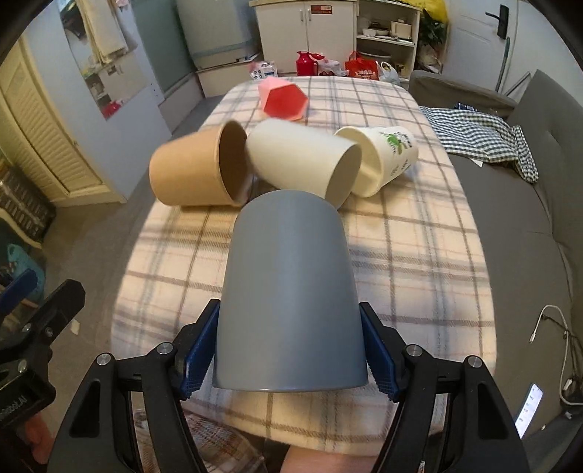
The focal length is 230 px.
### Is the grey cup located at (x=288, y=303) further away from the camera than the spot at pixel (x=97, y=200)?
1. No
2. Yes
1

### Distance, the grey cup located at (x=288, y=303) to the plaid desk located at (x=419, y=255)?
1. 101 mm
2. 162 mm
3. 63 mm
2

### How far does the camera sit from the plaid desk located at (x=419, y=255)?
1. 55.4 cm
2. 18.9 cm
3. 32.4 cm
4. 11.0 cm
2

